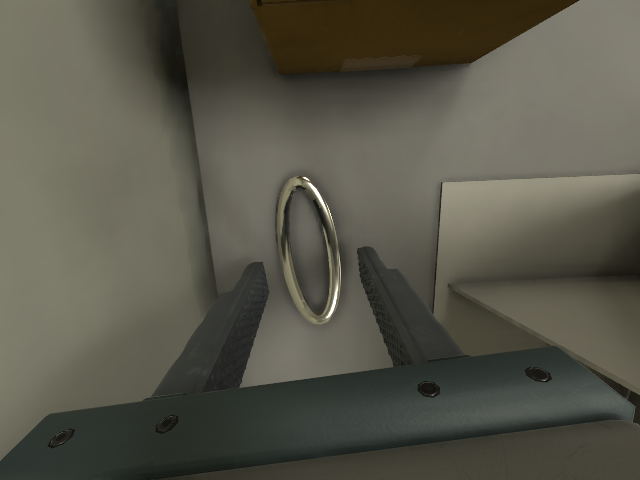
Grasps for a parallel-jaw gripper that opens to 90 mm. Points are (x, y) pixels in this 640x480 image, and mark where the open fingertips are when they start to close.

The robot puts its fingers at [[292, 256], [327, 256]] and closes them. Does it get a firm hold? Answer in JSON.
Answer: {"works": false, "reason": "too_narrow"}

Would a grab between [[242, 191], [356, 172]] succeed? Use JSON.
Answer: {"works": false, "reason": "slips"}

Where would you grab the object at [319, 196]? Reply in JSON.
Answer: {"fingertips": [[267, 258], [353, 250]]}

